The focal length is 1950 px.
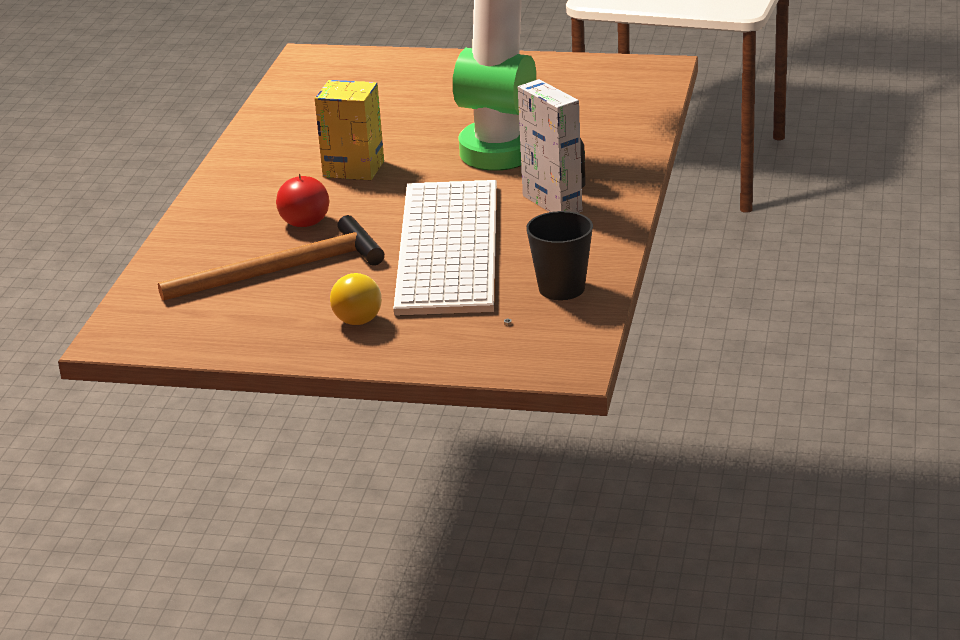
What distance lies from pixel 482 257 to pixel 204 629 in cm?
94.8

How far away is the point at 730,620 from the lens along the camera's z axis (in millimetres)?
3160

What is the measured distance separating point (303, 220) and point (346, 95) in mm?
218

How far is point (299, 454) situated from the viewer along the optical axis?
363.4 centimetres

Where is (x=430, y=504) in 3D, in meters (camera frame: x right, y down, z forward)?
(-0.088, 0.328, 3.476)

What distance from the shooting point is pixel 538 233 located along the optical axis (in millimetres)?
2563

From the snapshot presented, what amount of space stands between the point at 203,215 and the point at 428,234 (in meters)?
0.35

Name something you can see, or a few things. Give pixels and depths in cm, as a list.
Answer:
- cup (560, 252): 250.3 cm
- hammer (279, 261): 264.4 cm

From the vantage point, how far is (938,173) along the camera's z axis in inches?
176.20

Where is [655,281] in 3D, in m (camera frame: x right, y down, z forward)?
(0.370, -0.081, 4.118)

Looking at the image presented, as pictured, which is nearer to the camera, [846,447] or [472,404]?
[472,404]

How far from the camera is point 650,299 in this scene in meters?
4.05

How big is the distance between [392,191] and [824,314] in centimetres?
140.1

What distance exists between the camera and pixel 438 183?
2831mm

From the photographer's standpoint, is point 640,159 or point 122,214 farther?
point 122,214

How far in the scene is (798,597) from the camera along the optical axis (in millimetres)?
3200

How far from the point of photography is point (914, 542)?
10.856ft
